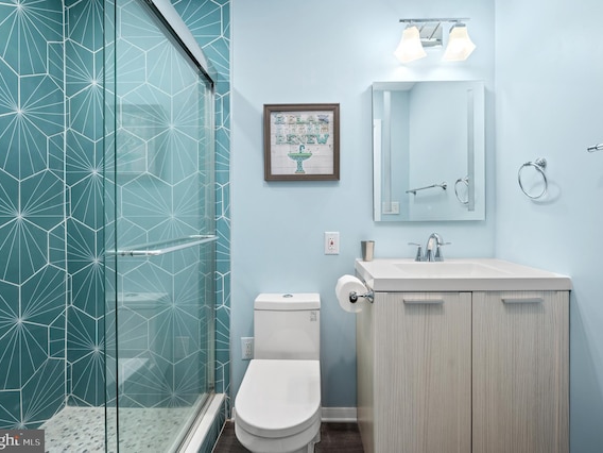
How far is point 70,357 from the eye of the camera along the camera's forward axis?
181cm

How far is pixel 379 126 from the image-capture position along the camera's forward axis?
1.77m

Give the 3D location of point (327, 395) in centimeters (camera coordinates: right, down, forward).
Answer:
(15, 96, 180)

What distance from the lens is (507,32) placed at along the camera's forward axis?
1641 mm

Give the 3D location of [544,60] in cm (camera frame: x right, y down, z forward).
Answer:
(108, -74, 137)

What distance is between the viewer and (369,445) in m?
1.35

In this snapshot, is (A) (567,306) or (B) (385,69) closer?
(A) (567,306)

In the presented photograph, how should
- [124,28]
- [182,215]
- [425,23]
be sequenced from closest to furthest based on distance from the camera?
[124,28] < [182,215] < [425,23]

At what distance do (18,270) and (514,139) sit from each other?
2.58 meters

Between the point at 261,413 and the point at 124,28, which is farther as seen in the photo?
the point at 261,413

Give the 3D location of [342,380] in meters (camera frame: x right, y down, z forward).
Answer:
(0.24, 0.88, 1.80)

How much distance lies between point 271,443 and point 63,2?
245cm

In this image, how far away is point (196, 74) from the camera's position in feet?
5.16

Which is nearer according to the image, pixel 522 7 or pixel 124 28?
pixel 124 28

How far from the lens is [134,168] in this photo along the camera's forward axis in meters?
1.03

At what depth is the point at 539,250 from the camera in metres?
1.41

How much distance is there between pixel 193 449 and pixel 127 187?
112 cm

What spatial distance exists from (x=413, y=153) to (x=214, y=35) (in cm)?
130

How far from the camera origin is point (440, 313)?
1.20 m

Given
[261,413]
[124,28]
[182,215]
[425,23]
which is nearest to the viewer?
[124,28]

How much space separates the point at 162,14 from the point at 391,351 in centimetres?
152

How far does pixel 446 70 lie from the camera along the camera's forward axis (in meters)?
1.78

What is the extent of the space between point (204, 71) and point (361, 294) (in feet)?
4.40
